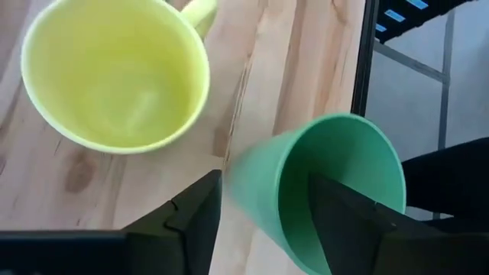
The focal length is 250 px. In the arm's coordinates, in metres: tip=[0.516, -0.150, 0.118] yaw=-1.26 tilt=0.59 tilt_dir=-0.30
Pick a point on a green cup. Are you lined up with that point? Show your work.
Green cup: pixel (256, 182)
Going straight down, the gripper lands at: (207, 176)
Gap right in the image ≈ 0.009 m
Gap up in the image ≈ -0.001 m
Image right, in the arm's axes = (cos(yaw), sin(yaw)) = (cos(-1.26), sin(-1.26)) = (0.306, -0.952)
Image up, in the arm's axes = (-sin(yaw), cos(yaw)) = (0.952, 0.306)
Move = gap right * image right + gap up * image up = 0.009 * (0.306, -0.952) + (-0.001) * (0.952, 0.306) = (0.002, -0.009) m
Target = tip + move = (0.516, -0.150) + (0.002, -0.009) = (0.518, -0.159) m
Distance to move = sqrt(0.002^2 + (-0.009)^2) = 0.009 m
Lined up (within 0.02 m)? 0.009 < 0.02, so yes
